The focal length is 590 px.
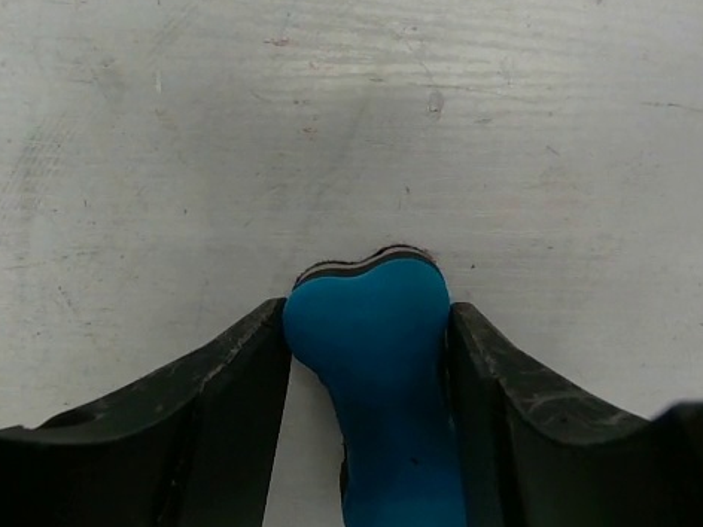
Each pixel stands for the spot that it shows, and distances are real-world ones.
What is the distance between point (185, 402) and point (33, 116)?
9.6 centimetres

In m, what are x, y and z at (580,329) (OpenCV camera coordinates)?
(0.061, 0.018, 0.153)

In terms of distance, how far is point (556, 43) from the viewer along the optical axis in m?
0.137

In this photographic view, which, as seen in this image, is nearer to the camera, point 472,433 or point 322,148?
point 472,433

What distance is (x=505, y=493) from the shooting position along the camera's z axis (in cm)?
7.8

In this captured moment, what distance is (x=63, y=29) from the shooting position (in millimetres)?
139

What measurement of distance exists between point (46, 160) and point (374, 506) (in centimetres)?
11.6

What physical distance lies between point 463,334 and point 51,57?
0.115 metres

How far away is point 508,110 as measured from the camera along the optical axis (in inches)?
5.54

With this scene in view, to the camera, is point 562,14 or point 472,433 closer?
point 472,433

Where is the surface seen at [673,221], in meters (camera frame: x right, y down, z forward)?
(0.084, -0.011, 0.146)

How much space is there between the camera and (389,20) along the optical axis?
13.7cm

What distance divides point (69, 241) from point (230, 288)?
41 mm

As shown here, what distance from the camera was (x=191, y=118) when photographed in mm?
143

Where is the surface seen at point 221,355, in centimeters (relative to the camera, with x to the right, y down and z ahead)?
(-2.3, 1.6, 10.7)

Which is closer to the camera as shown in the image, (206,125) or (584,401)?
(584,401)

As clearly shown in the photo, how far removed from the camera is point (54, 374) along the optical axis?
0.521ft

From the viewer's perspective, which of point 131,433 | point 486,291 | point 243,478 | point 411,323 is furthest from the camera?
point 486,291

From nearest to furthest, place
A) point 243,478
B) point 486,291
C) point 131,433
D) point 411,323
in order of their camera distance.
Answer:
point 131,433
point 243,478
point 411,323
point 486,291

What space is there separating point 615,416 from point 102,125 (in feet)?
0.422

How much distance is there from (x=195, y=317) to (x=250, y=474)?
5.3 centimetres

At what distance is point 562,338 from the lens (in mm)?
154

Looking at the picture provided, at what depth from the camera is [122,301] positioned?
154 mm
